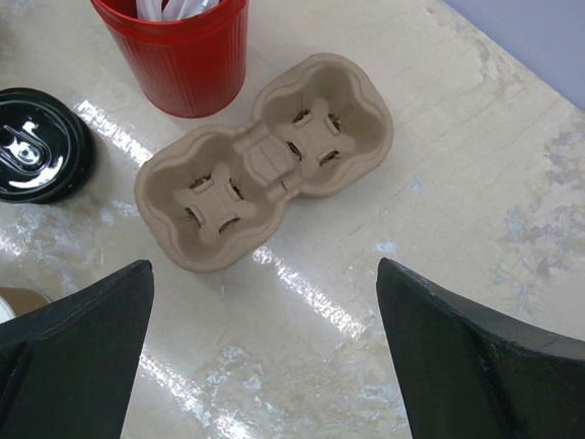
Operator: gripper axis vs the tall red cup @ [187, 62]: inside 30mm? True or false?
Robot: False.
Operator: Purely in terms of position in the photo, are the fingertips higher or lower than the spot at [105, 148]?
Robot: In the photo, the fingertips appear lower than the spot at [105, 148].
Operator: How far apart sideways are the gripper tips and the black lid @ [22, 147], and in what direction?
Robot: Approximately 20.2cm to the left.
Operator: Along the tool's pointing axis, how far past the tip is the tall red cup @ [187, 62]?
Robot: About 18.2cm along the axis.
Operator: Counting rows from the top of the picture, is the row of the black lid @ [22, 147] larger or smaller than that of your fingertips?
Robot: The row number is smaller for the black lid @ [22, 147].
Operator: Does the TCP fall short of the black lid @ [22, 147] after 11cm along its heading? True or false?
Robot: True.
